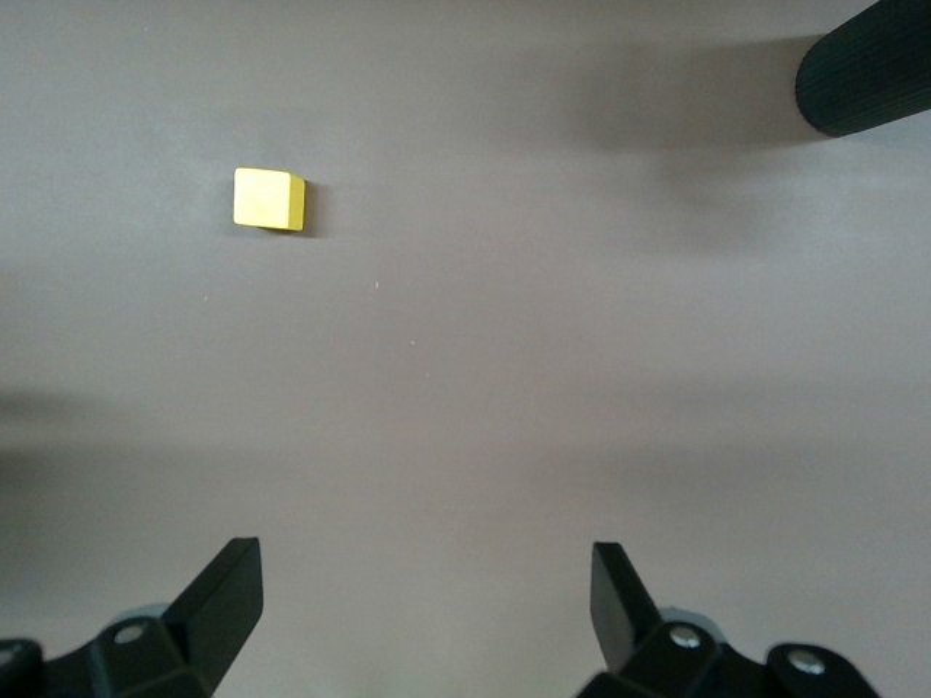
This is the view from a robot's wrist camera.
offset from gripper axis to the yellow block at 266,195 (millimeters; positive means right and down)	[-165, -158]
the yellow block at 266,195 approach depth from the fingertips (millimeters)	355
